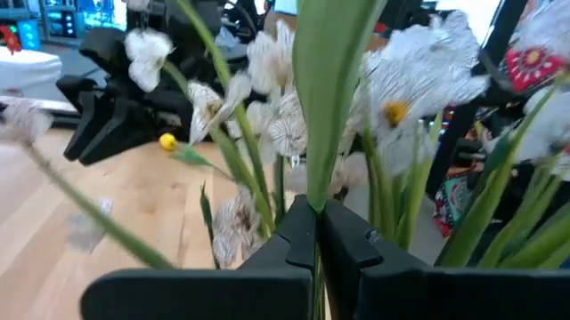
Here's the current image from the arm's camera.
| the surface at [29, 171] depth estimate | 0.533 m. |
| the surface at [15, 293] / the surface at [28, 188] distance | 0.239 m. |
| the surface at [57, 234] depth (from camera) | 0.409 m. |
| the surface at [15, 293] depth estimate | 0.322 m. |
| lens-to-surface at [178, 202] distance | 0.548 m. |
